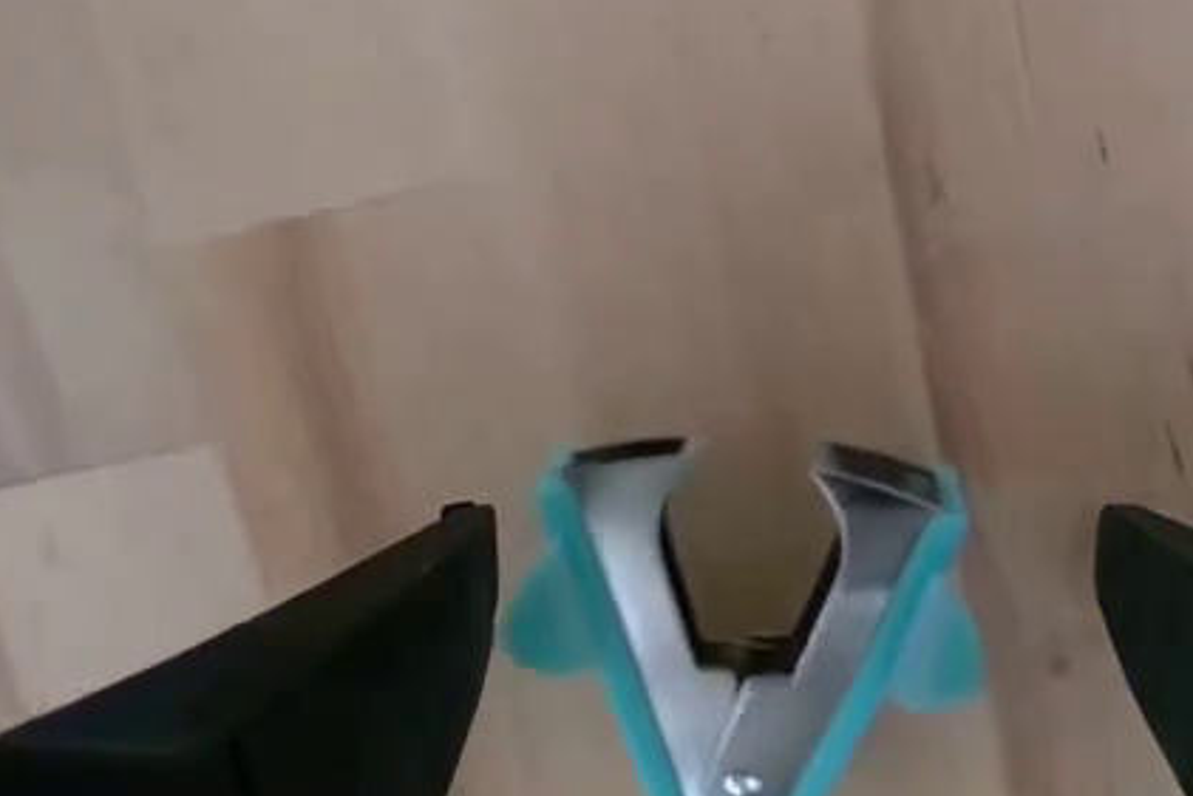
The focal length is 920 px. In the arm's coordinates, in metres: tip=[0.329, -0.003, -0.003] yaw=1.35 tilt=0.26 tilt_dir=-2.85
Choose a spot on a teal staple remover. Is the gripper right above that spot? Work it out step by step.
Teal staple remover: at (732, 647)
Spot straight below the gripper: (809, 554)
Error right in the image ~ -0.009 m
Error up in the image ~ -0.010 m
Image right, in the arm's axes = (cos(yaw), sin(yaw)) = (cos(1.35), sin(1.35)) = (0.219, 0.976)
Image up, in the arm's axes = (-sin(yaw), cos(yaw)) = (-0.976, 0.219)
Move = error right * image right + error up * image up = -0.009 * (0.219, 0.976) + (-0.010) * (-0.976, 0.219) = (0.008, -0.011) m
New position = tip + move = (0.329, -0.003) + (0.008, -0.011) = (0.337, -0.014) m
Length of the move = sqrt(0.008**2 + (-0.011)**2) = 0.014 m
Lined up (within 0.02 m)? 0.014 < 0.02, so yes
